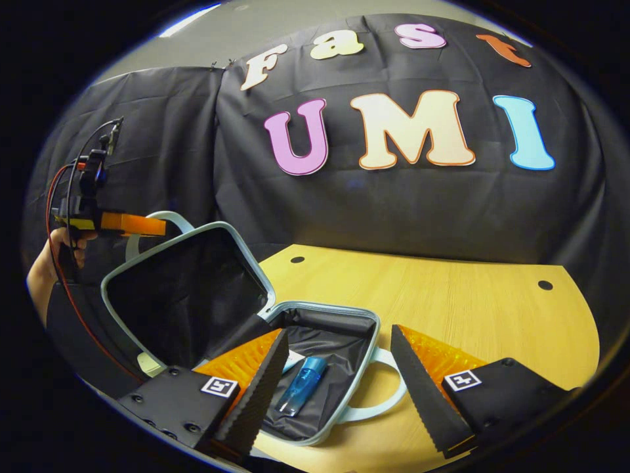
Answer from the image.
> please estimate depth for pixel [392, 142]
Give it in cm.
56.9 cm.
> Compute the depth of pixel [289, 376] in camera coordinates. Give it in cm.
29.1 cm.
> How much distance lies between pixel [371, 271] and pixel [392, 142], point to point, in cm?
46.5 cm.
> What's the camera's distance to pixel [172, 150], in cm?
69.8 cm.
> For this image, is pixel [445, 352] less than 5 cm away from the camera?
Nope.
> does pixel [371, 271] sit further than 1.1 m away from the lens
Nope.
